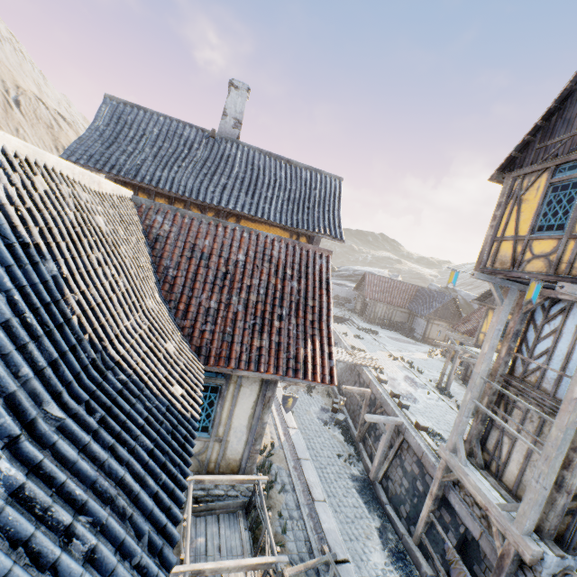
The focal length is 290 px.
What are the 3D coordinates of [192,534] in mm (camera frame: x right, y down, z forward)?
(-1928, 4933, 5793)

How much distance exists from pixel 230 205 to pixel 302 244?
3.76m

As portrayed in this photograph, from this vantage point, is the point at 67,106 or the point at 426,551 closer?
the point at 426,551

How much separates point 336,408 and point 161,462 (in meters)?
17.5

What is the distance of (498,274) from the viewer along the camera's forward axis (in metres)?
8.33

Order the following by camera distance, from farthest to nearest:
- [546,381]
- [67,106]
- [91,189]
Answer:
1. [67,106]
2. [546,381]
3. [91,189]

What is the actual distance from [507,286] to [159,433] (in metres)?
9.96

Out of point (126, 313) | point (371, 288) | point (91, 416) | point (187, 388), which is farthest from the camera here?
point (371, 288)

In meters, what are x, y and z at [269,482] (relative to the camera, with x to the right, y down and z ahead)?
(-0.51, 5.12, 7.60)

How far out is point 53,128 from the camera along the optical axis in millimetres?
57531

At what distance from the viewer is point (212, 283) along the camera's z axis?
22.7 ft

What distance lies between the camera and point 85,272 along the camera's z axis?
3451 mm

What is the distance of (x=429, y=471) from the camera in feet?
34.4

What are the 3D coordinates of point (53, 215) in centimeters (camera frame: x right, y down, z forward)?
(-267, -84, 328)

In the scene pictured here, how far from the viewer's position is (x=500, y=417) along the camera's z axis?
911cm

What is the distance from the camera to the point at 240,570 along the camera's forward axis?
460 centimetres

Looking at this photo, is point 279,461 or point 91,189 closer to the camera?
point 91,189

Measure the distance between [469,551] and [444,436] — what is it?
180 inches

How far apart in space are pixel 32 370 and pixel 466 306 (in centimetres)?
5501

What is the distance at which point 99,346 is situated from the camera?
9.93ft

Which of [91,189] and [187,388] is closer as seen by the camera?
[187,388]

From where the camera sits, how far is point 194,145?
11.5 metres

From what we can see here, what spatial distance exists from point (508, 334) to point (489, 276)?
209 cm
